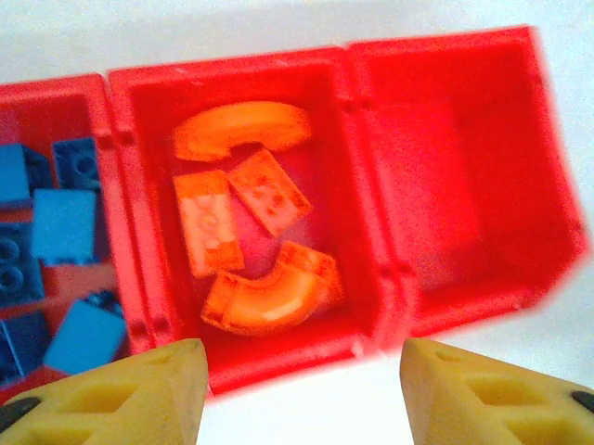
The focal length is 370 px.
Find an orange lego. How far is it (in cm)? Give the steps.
Location: (261, 181)
Endpoints: (244, 161), (293, 223)
Apparent size = sqrt((293 - 244)^2 + (223 - 161)^2) = 79 px
Real size ≈ 5.1 cm
Distance = focal length * real size / apparent size = 370 * 5.1 / 79 = 23.9 cm
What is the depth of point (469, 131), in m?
0.27
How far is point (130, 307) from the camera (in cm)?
16.3
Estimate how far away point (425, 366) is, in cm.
7.7
